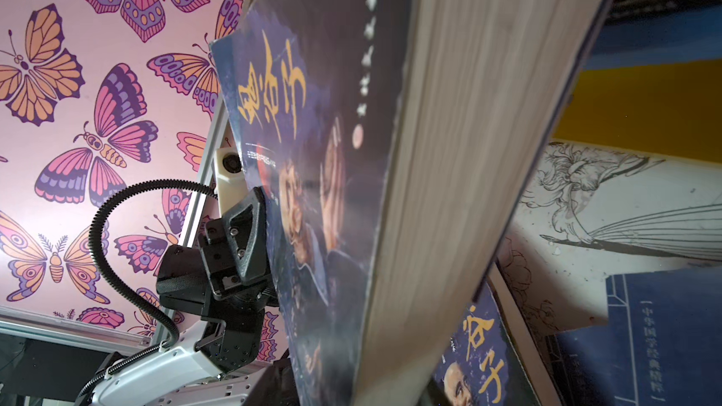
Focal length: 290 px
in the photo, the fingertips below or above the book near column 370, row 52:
below
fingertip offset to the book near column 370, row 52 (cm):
0.5 to the right, 8.9 up, 1.1 back
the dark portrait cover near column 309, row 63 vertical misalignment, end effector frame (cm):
8.8 up
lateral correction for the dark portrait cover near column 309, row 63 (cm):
0.8 to the left
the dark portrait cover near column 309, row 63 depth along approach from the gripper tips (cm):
2.4
